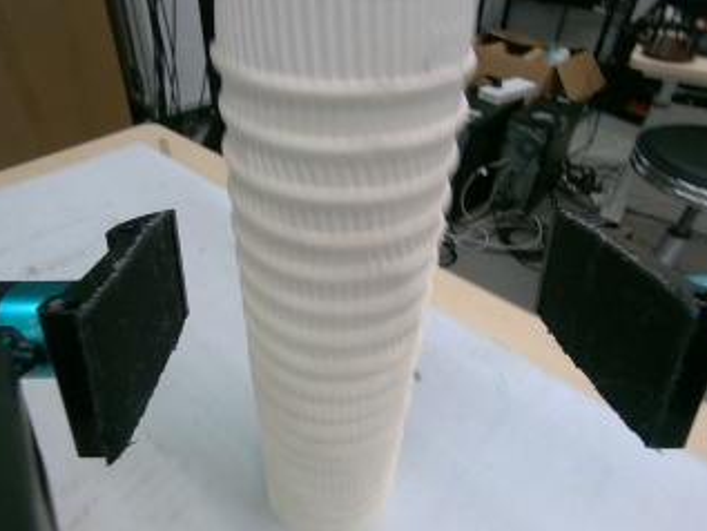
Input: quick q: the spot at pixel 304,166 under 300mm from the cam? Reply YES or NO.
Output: YES
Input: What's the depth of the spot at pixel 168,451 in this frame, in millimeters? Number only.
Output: 320
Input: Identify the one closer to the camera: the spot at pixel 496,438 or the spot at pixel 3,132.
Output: spot at pixel 496,438
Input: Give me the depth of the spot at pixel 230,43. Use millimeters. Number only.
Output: 125
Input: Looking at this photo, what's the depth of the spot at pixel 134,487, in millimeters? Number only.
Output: 300
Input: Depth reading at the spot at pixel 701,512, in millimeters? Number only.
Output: 316
